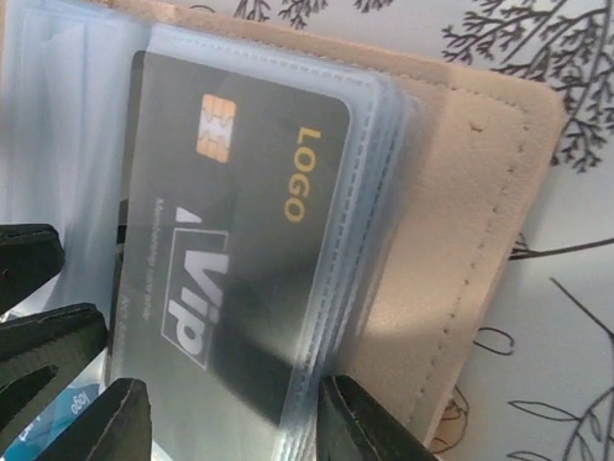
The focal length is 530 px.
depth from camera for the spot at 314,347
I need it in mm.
around 92 millimeters

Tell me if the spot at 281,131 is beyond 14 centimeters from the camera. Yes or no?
no

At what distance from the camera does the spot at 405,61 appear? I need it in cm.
around 8.7 centimeters

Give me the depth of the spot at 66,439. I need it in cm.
around 6.6 centimeters

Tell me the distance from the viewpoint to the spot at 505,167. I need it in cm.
around 8.1 centimeters

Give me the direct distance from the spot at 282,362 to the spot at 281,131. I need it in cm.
around 4.1 centimeters

